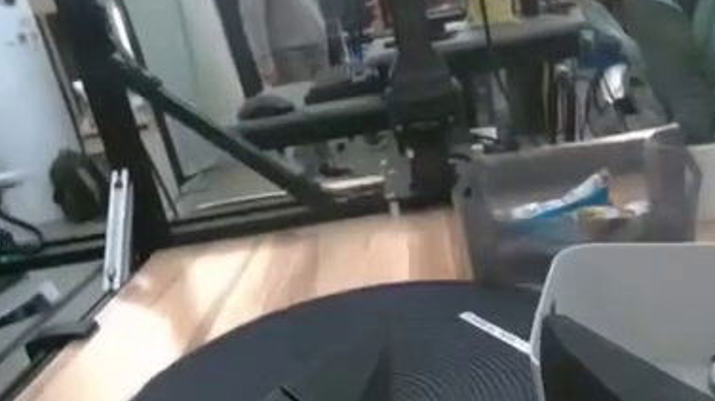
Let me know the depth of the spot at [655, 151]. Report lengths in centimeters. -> 56.8
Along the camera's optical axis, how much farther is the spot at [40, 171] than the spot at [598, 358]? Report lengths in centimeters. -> 434.4
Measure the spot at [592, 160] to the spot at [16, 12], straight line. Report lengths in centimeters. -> 468.8
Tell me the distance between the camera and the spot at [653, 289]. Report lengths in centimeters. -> 35.1
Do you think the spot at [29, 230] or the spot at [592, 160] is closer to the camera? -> spot at [592, 160]
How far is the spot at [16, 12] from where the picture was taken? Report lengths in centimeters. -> 438.7
